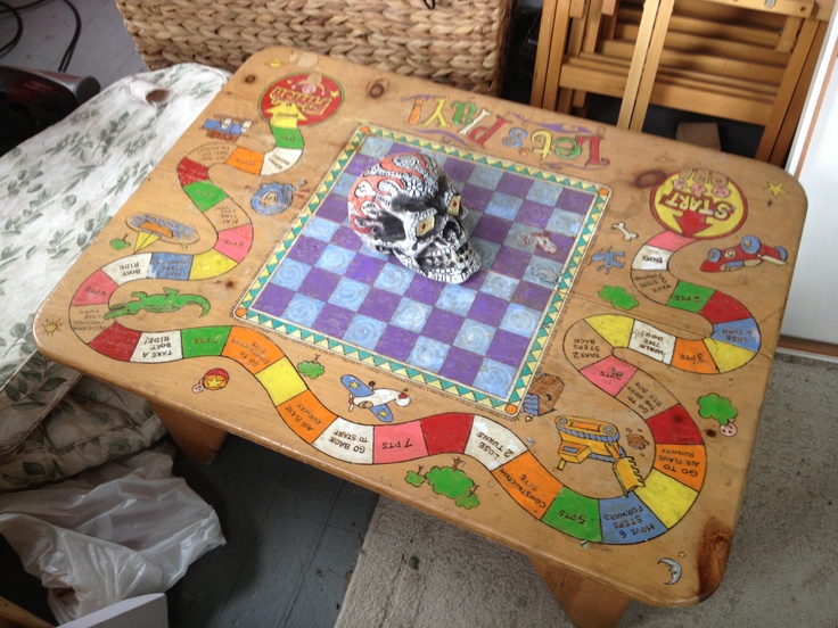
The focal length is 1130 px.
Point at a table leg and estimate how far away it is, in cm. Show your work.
Pixel: (582, 596)
Opposite edges: (530, 561), (618, 618)
Size in pixels = √((618 − 530)² + (618 − 561)²) = 105 px
Physical size ≈ 12.1 cm
Depth = focal length × physical size ÷ size in pixels = 1130 × 12.1 ÷ 105 = 130.2 cm
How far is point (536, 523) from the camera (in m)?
1.12
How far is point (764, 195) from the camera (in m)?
1.31
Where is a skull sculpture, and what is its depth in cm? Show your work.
Pixel: (413, 216)
Opposite edges: (368, 168), (470, 275)
Size in pixels = √((470 − 368)² + (275 − 168)²) = 148 px
Physical size ≈ 16.2 cm
Depth = focal length × physical size ÷ size in pixels = 1130 × 16.2 ÷ 148 = 123.7 cm
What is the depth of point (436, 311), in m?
1.26
